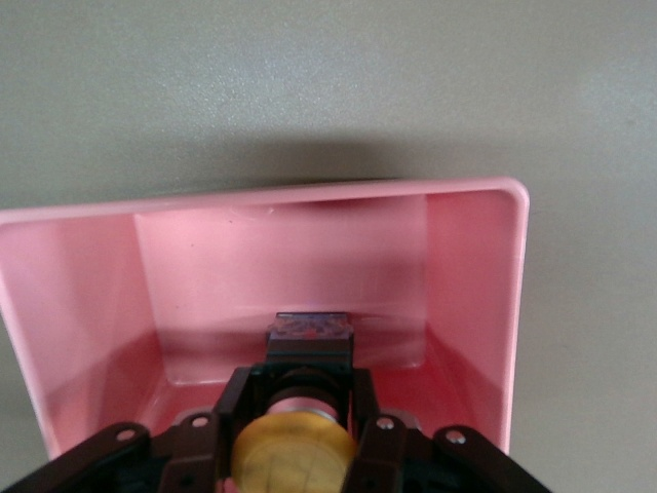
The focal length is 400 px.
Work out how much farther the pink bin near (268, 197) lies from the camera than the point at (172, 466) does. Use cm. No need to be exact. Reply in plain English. Depth-wise, the pink bin near (268, 197) exceeds the point at (172, 466) by 3 cm.
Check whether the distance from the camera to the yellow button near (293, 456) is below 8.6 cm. no
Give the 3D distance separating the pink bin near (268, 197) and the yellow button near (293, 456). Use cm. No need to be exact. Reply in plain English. The pink bin near (268, 197) and the yellow button near (293, 456) are 8 cm apart.
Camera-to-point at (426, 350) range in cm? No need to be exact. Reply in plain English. The image puts the point at (426, 350) at a depth of 19 cm.
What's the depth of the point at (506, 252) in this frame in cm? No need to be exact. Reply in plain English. The distance between the lens and the point at (506, 252) is 12 cm.
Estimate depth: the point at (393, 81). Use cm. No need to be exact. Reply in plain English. From the viewpoint of this photo, the point at (393, 81) is 16 cm away.
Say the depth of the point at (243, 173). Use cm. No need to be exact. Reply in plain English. Relative to the camera, the point at (243, 173) sits at a depth of 17 cm.
